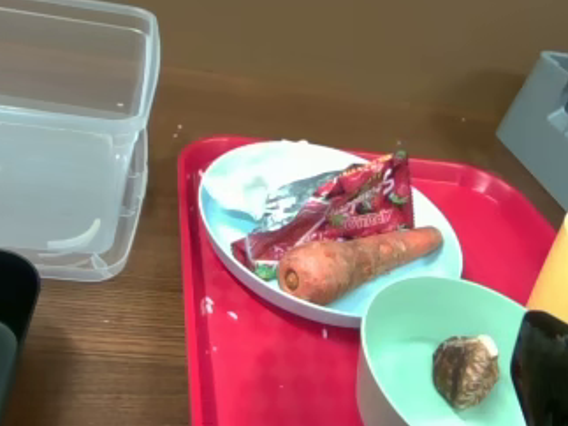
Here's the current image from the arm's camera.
(1) Width of the small brown food scrap at pixel (465, 358) please. Measure in mm.
Solution: Around 32 millimetres.
